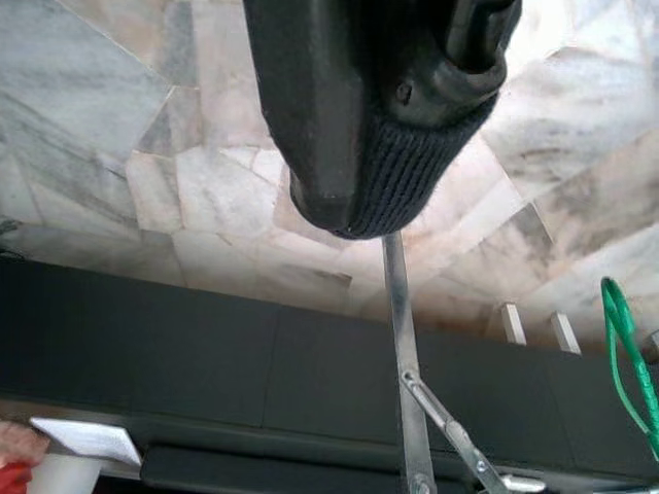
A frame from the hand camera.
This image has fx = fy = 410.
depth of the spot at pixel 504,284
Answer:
around 130.0 cm
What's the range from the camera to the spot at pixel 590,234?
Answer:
around 112.0 cm
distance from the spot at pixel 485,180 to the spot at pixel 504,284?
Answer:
around 43.6 cm
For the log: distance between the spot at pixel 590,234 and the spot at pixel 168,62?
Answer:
around 111.9 cm
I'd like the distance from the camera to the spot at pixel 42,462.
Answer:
around 107.9 cm
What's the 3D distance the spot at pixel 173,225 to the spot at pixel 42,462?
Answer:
around 70.3 cm
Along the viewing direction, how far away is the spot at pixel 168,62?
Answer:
around 83.9 cm
